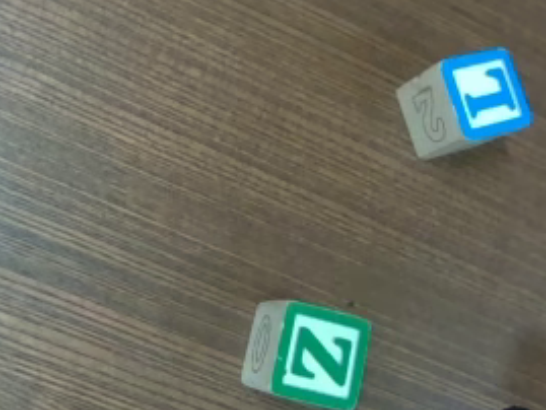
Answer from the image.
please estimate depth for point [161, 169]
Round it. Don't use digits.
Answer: twenty-four centimetres
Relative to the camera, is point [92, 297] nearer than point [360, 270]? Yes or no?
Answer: yes
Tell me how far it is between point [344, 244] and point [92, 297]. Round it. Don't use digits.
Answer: ten centimetres
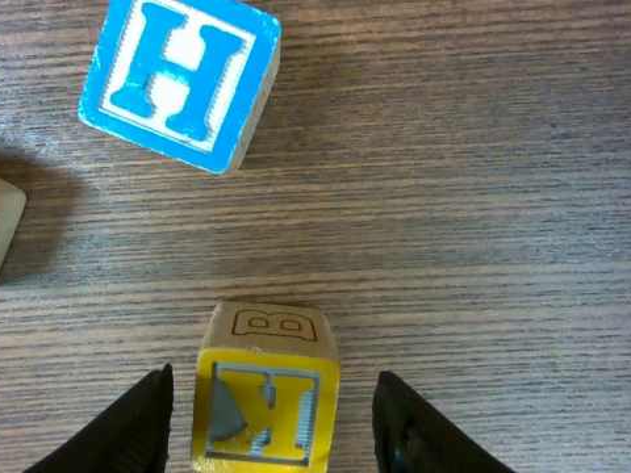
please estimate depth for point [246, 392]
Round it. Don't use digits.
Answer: nine centimetres
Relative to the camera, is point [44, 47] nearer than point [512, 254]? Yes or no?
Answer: yes
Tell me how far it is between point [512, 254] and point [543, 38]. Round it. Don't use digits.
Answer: six centimetres
